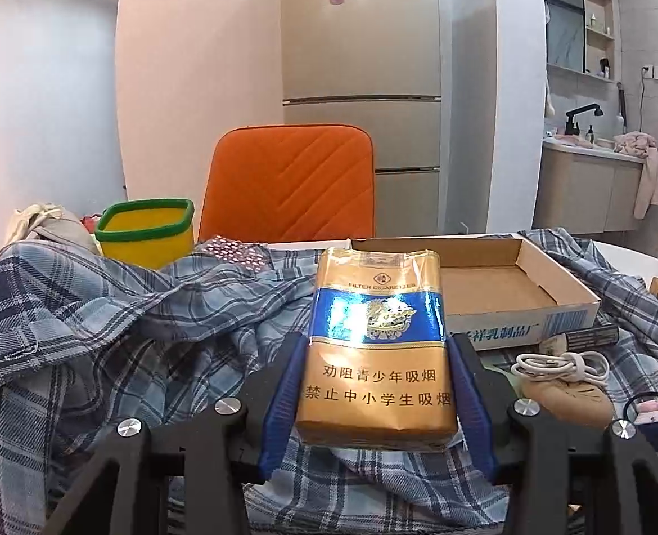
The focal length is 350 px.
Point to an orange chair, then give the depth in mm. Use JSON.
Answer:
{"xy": [291, 185], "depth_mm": 616}

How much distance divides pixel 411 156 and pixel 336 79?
36.3cm

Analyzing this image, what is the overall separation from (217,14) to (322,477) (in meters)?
1.759

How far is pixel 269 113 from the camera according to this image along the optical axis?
1481mm

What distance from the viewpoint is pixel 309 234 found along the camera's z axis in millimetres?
618

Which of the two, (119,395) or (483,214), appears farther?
(483,214)

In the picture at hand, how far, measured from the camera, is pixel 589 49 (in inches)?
49.99

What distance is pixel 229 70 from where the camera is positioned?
137.8 centimetres

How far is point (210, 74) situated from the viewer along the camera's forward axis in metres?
1.378

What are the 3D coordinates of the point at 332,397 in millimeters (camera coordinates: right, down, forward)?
(0, 40, 102)

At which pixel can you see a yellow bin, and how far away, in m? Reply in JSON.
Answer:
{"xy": [147, 236], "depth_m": 0.388}

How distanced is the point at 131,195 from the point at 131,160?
0.624 feet

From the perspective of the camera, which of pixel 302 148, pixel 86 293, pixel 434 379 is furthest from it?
pixel 302 148

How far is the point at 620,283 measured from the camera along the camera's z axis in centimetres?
30.6

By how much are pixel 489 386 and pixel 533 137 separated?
142.4 cm

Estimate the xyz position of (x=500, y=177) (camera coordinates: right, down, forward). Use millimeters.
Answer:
(674, -358, 1218)

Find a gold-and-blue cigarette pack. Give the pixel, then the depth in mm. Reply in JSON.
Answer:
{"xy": [378, 320], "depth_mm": 122}

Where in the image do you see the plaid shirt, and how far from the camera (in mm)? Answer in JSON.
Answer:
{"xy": [111, 326], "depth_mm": 168}

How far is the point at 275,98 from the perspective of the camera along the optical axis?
1451 mm

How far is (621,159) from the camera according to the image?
3.804 ft

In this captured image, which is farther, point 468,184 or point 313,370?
point 468,184
